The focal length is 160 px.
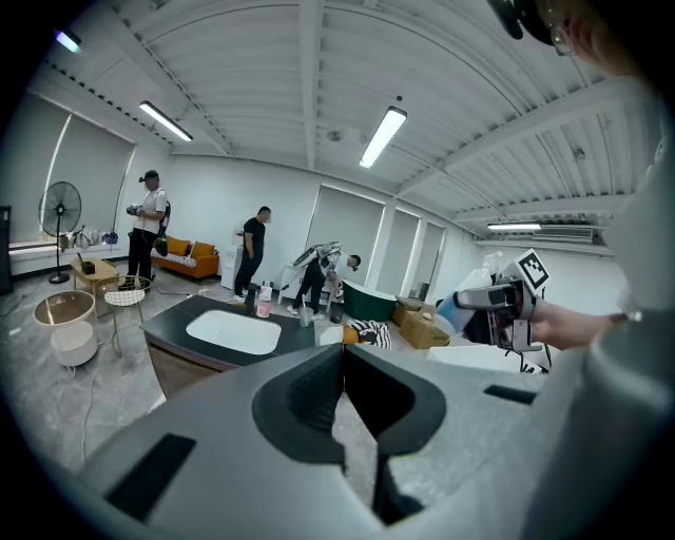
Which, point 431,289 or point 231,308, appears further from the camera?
point 431,289

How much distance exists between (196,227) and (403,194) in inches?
173.70

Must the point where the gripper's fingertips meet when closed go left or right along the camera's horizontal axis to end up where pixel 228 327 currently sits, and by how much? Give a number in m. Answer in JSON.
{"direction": "left", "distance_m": 0.554}

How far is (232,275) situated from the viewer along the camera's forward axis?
2625 mm

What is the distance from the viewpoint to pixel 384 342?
1.514 meters

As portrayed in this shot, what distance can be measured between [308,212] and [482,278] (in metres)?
3.291

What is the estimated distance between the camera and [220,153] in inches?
96.36

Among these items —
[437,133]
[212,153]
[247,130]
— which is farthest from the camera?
[212,153]

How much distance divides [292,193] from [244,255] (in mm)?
1603

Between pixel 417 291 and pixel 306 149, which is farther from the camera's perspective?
pixel 417 291

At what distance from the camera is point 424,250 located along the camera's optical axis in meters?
3.695

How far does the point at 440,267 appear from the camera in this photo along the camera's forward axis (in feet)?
11.906

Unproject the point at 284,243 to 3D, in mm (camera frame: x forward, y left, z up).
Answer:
(3144, 1122, 517)

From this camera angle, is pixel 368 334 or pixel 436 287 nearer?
pixel 368 334

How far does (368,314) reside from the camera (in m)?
2.920

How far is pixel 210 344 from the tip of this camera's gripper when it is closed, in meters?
0.685

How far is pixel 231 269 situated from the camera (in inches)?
103.18

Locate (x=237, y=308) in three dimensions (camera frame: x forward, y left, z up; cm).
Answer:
(83.7, 59.8, -23.8)

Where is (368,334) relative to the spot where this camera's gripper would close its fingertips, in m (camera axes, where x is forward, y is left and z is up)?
(1.512, -0.308, -0.662)

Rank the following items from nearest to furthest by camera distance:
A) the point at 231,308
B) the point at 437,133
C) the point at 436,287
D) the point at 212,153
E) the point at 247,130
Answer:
the point at 231,308, the point at 437,133, the point at 247,130, the point at 212,153, the point at 436,287

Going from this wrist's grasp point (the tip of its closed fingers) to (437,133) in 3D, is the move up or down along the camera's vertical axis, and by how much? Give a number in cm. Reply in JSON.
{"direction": "up", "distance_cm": 160.4}

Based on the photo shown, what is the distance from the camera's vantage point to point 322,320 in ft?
8.389

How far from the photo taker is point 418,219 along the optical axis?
356.2 cm

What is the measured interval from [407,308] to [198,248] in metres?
4.387

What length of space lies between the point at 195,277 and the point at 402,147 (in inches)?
165.41

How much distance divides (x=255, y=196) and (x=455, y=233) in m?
4.832

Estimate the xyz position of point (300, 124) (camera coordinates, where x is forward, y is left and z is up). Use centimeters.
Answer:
(176.3, 54.9, 202.1)
